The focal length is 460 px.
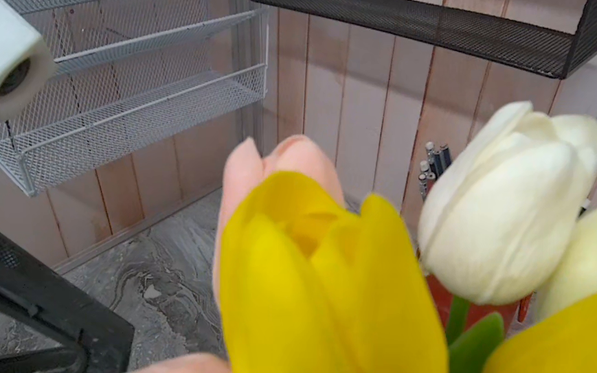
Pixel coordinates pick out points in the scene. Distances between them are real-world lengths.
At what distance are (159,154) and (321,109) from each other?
25.1 cm

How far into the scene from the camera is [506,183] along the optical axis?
0.342 ft

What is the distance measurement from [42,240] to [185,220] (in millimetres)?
186

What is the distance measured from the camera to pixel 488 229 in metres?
0.107

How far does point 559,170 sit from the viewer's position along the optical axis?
102mm

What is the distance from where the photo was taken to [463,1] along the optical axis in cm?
53.2

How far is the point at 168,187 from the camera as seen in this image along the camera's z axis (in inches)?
28.53

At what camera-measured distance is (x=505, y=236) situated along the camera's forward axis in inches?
4.17

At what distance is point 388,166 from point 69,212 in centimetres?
44.3

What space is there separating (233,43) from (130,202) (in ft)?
0.856

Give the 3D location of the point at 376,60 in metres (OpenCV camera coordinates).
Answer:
(0.101, -0.151, 0.630)

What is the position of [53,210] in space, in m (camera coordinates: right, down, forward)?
(-0.322, 0.032, 0.599)

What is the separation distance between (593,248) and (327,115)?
0.618m

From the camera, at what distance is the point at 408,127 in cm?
62.7

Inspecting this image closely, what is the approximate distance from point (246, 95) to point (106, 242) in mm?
278

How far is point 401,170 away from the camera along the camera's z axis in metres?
0.655

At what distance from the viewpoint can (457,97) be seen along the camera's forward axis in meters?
0.570

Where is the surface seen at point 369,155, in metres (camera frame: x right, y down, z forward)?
(0.102, -0.039, 0.685)
